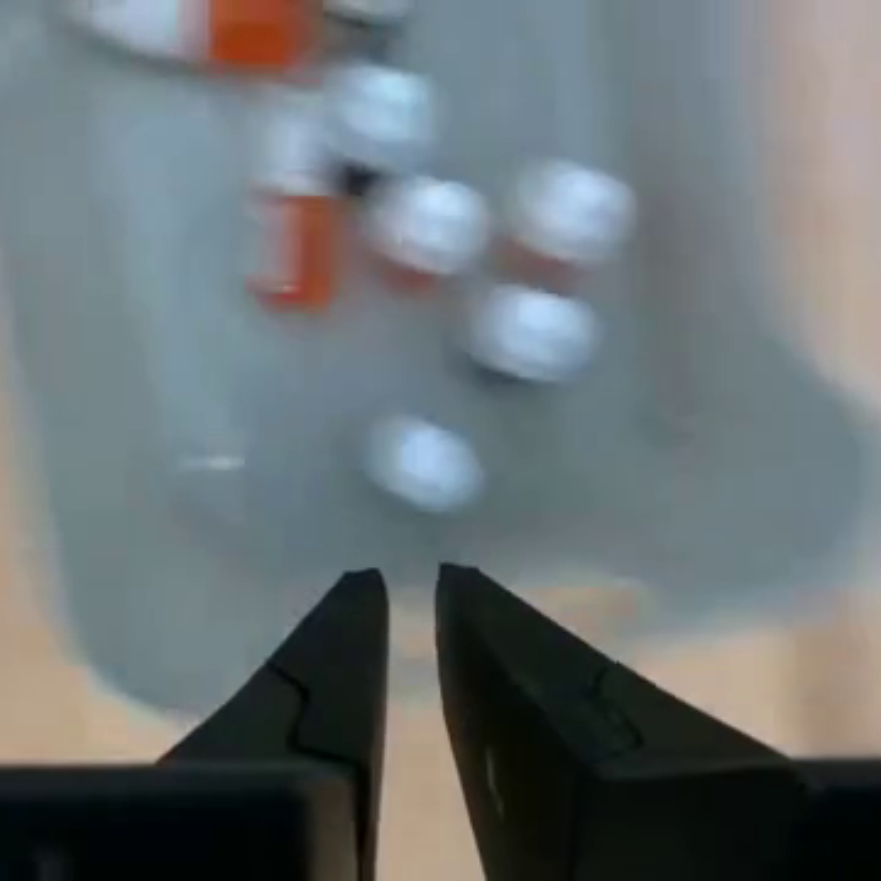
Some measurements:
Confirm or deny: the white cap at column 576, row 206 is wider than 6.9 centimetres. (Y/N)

N.

